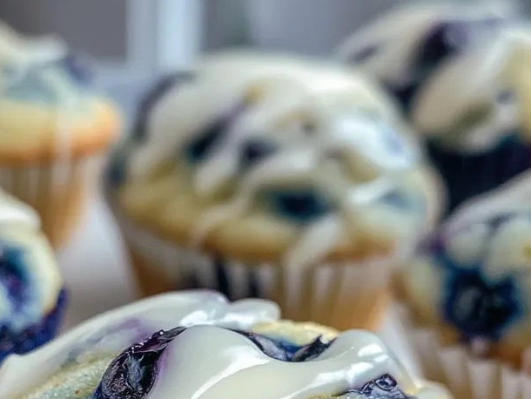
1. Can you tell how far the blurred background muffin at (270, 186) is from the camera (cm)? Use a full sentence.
The blurred background muffin at (270, 186) appears at a camera distance of 34.2 cm.
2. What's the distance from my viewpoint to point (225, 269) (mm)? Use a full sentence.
The z-distance from the camera to point (225, 269) is 345 mm.
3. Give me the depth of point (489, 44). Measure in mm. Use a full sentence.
In camera coordinates, point (489, 44) has a depth of 394 mm.
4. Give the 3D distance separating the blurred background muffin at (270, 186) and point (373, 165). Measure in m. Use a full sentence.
The Euclidean distance from the blurred background muffin at (270, 186) to point (373, 165) measures 0.022 m.
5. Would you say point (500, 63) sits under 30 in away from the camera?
Yes.
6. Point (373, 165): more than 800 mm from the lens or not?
No.
